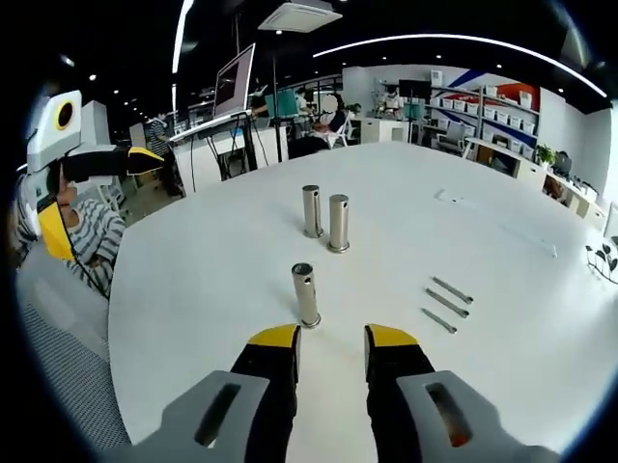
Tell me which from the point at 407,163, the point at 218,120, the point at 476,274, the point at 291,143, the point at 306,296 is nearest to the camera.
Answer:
the point at 306,296

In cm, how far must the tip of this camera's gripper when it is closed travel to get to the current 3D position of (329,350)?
2.9

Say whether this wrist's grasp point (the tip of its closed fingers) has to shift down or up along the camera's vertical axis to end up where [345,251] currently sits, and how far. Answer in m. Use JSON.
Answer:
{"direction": "up", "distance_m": 0.044}

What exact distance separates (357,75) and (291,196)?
6200 mm

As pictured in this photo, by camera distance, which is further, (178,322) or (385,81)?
(385,81)

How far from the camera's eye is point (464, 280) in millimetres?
183

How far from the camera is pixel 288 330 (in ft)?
0.32

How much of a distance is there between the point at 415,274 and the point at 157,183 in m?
4.65

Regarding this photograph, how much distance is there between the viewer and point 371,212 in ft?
1.02

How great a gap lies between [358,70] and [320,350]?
651.8 cm

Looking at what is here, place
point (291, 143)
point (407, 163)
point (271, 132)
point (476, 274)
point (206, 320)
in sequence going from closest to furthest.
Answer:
point (206, 320)
point (476, 274)
point (407, 163)
point (271, 132)
point (291, 143)

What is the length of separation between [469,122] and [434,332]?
527.7cm

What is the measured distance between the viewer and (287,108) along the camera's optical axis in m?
1.51

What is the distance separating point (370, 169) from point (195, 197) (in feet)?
1.46

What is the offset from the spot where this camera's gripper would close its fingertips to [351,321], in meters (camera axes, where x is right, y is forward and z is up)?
(0.021, 0.035, -0.010)

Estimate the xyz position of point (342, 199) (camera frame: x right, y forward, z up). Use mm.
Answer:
(21, 205, 37)

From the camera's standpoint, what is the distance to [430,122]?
4.06m

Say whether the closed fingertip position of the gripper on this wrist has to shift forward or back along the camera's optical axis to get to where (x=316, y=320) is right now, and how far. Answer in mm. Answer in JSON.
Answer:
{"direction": "forward", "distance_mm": 33}

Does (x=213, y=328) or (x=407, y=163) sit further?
(x=407, y=163)

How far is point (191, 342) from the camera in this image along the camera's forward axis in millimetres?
136

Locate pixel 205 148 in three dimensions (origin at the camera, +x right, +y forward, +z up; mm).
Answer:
(-1077, 1545, 815)

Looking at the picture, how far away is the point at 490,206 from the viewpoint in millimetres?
326

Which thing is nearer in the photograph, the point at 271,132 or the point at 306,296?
the point at 306,296

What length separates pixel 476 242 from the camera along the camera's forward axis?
23.5 cm

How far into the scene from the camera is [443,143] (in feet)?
11.87

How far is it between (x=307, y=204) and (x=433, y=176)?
1.333ft

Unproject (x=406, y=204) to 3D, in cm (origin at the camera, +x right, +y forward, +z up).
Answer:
(14.8, 33.3, 5.6)
